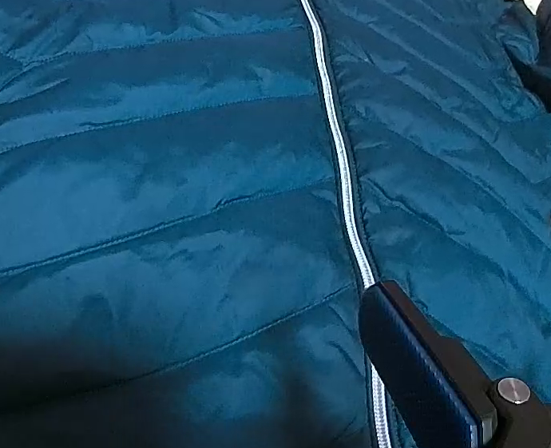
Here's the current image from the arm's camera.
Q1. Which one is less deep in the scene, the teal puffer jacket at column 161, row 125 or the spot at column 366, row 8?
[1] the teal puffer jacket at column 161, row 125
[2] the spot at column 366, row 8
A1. [1]

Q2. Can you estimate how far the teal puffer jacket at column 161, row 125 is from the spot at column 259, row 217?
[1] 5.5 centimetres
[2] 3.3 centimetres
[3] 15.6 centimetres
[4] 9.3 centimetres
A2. [1]

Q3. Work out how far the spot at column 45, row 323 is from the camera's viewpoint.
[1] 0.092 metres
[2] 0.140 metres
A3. [2]

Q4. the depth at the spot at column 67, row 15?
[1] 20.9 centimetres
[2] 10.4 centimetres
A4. [1]

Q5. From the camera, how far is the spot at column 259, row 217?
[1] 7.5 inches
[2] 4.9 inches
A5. [1]

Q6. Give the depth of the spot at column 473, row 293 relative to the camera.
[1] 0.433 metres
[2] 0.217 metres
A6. [2]

